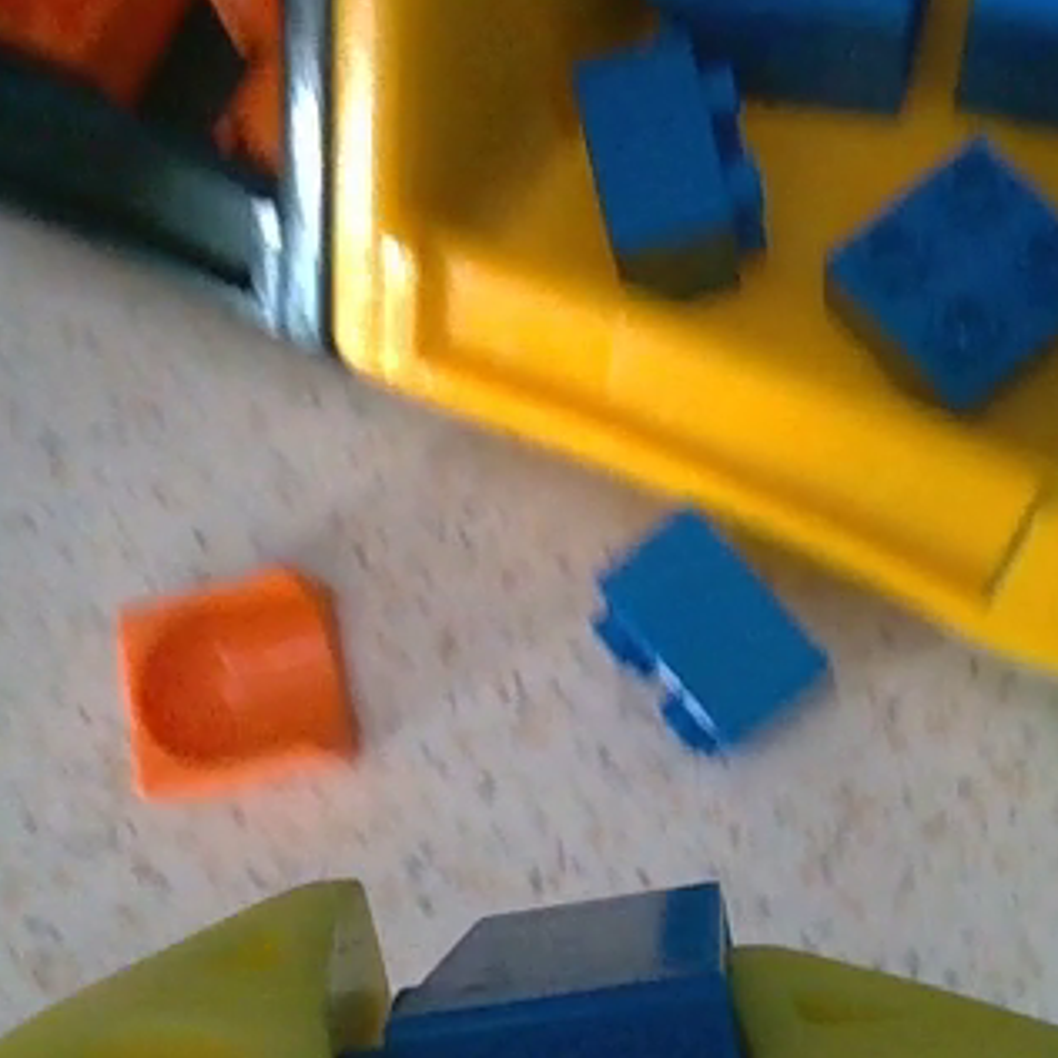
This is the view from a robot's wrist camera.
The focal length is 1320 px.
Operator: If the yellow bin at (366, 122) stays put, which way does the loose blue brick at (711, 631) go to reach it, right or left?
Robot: Left.
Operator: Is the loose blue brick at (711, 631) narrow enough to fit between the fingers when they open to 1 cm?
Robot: No.
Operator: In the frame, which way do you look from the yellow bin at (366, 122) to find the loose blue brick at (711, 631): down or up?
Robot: Down.
